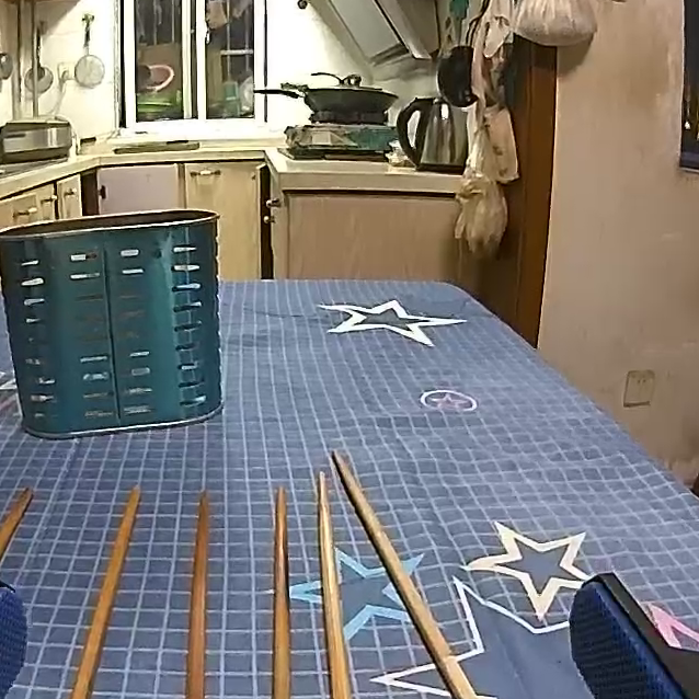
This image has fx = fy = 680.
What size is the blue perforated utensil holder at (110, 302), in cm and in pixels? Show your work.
True size ≈ 14.6 cm
Edge pixels: (9, 334), (217, 312)
Size in pixels = √((217 − 9)² + (334 − 312)²) = 209 px
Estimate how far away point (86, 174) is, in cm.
283.6
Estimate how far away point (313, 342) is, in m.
0.63
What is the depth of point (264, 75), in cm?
336.0
